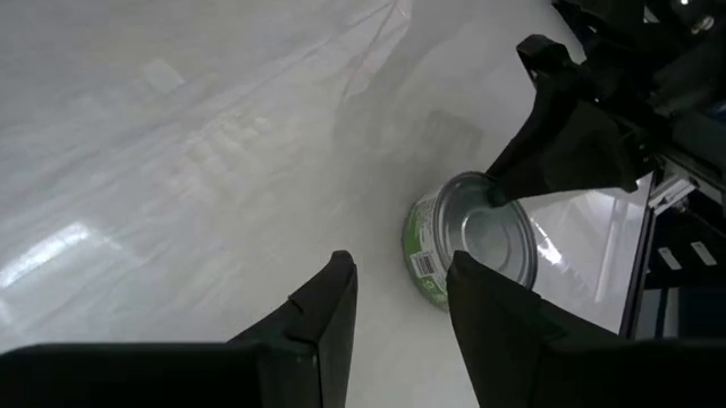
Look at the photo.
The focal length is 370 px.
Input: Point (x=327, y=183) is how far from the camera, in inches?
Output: Somewhere near 8.3 in.
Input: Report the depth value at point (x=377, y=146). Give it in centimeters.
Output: Approximately 23.8 cm.
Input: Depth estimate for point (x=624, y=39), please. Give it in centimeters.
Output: About 19.4 cm.
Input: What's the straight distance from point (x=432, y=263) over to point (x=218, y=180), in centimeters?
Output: Roughly 12.2 cm.
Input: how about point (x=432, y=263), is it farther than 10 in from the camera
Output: No
